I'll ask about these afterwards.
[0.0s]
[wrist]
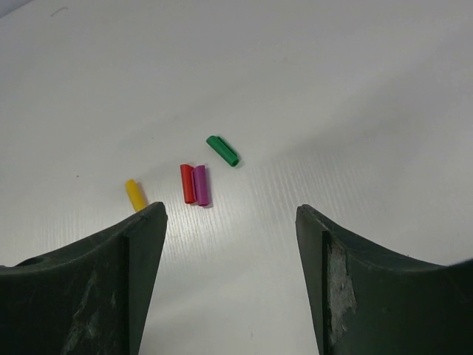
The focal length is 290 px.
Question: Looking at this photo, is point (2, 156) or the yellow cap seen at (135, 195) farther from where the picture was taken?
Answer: point (2, 156)

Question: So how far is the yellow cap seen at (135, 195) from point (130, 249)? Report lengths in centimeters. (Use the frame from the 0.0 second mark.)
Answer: 22.3 cm

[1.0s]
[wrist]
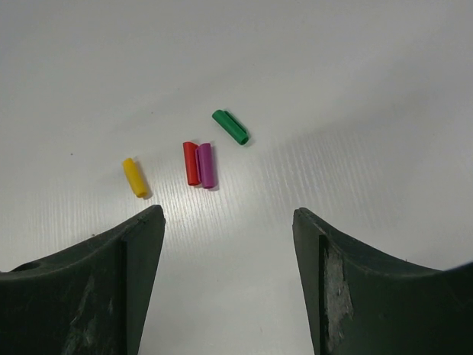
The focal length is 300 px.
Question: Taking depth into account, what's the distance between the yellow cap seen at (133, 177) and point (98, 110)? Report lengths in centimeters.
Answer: 10.9 cm

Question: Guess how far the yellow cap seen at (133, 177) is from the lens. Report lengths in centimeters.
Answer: 29.5 cm

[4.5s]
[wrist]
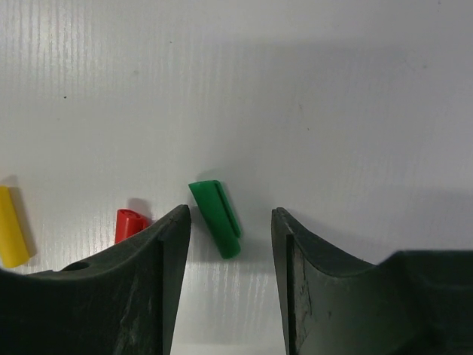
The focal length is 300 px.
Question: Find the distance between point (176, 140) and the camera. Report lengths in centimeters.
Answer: 14.9 cm

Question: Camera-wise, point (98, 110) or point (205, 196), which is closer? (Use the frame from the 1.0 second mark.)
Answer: point (205, 196)

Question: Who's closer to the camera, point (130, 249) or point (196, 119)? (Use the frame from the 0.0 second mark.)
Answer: point (130, 249)

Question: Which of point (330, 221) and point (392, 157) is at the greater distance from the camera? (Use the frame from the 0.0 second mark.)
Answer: point (392, 157)

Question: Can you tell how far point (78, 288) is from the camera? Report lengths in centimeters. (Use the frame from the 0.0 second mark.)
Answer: 7.2 cm

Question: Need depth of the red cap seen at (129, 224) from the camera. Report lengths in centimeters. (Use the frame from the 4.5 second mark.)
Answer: 14.6 cm

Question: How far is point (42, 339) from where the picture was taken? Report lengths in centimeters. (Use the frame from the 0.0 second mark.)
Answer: 6.3 cm

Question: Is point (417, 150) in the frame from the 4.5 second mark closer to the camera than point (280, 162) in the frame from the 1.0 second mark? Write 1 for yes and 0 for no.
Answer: 1

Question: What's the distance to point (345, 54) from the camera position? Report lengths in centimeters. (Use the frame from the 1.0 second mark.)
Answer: 26.5 cm

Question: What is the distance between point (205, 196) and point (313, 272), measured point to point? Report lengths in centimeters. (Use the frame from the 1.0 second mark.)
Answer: 17.8 cm

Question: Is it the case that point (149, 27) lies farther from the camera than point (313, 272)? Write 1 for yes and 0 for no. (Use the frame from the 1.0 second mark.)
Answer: 1

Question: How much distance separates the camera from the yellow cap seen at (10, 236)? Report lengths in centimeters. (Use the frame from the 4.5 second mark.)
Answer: 15.2 cm

